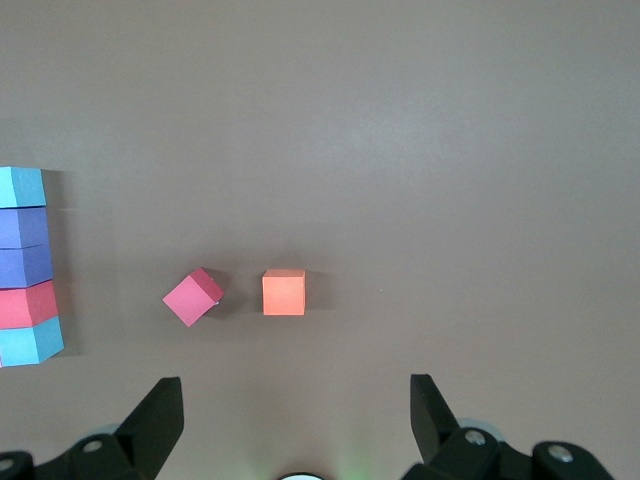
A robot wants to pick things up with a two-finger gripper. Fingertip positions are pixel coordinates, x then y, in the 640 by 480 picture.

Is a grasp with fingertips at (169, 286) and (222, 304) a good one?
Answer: Yes

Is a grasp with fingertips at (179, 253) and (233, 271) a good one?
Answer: No

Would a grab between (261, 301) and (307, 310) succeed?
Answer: Yes

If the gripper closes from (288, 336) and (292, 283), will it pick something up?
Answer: No

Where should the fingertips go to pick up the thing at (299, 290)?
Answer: [[260, 290], [311, 290]]

